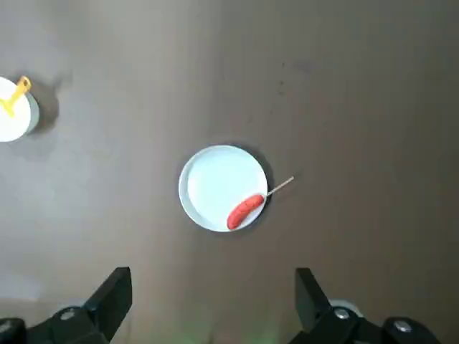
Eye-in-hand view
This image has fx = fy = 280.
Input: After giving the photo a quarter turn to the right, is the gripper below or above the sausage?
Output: Above.
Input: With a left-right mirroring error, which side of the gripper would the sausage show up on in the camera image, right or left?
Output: Left.
